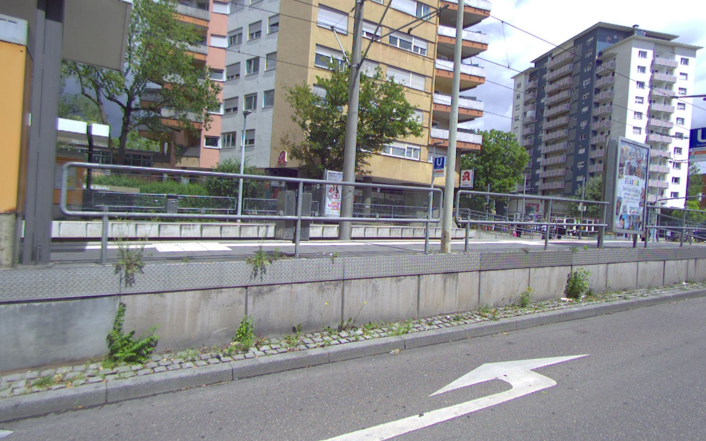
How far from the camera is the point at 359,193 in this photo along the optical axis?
36785mm

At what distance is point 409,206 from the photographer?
3587 cm

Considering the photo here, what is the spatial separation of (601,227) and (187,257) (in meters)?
7.99

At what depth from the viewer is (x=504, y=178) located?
135 ft

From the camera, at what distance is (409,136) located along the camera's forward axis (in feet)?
110

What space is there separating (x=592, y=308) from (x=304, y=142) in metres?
19.8

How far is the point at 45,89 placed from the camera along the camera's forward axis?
11.3 ft

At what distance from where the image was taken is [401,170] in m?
33.4

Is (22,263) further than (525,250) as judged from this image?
No

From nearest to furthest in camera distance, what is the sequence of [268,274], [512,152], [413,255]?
[268,274] < [413,255] < [512,152]

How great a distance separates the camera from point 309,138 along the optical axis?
79.9 ft

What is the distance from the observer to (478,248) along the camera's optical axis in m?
6.71

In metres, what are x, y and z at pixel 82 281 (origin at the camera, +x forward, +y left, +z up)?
(3.58, 2.38, -0.51)

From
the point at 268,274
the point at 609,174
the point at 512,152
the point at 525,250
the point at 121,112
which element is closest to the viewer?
the point at 268,274

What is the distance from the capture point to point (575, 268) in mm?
7568

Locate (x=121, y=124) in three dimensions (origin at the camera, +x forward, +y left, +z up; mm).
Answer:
(26029, 14813, 5880)

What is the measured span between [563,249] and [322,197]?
11112 mm

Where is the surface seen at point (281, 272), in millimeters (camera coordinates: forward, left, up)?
(4607, 806, -561)

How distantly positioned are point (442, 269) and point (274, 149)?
2639 cm

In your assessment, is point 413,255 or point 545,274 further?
point 545,274

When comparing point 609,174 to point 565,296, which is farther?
point 609,174

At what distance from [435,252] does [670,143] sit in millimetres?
97475

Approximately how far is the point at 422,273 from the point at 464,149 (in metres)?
33.1
